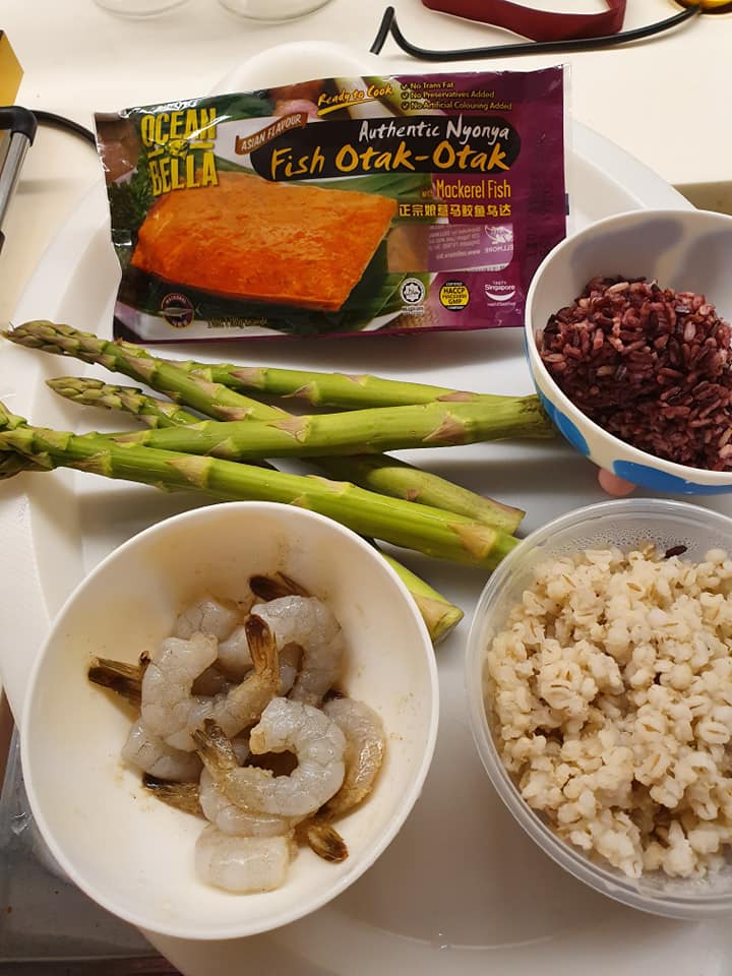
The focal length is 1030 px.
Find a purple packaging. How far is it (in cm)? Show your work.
Pixel: (345, 143)
Endpoints: (113, 233), (564, 176)
Size in the image = √((564 − 113)² + (233 − 176)²) = 455 px
Real size ≈ 18.8 cm
Depth = focal length × real size ÷ size in the image = 1030 × 18.8 ÷ 455 = 42.6 cm
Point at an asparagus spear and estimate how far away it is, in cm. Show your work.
Pixel: (248, 407)
Endpoints: (20, 325), (516, 525)
Size in the image = √((516 − 20)² + (525 − 325)²) = 535 px
Real size ≈ 21.3 cm
Depth = focal length × real size ÷ size in the image = 1030 × 21.3 ÷ 535 = 41.0 cm
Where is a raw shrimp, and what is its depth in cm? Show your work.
Pixel: (354, 778)
Endpoints: (323, 857), (366, 705)
Size in the image = √((366 − 323)² + (857 − 705)²) = 158 px
Real size ≈ 5.0 cm
Depth = focal length × real size ÷ size in the image = 1030 × 5.0 ÷ 158 = 32.6 cm
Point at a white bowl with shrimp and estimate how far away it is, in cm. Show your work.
Pixel: (98, 722)
Endpoints: (79, 887), (357, 536)
Size in the image = √((357 − 79)² + (887 − 536)²) = 448 px
Real size ≈ 14.3 cm
Depth = focal length × real size ÷ size in the image = 1030 × 14.3 ÷ 448 = 32.9 cm
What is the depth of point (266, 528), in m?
0.342
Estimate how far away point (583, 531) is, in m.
0.358
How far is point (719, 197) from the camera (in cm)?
49.1
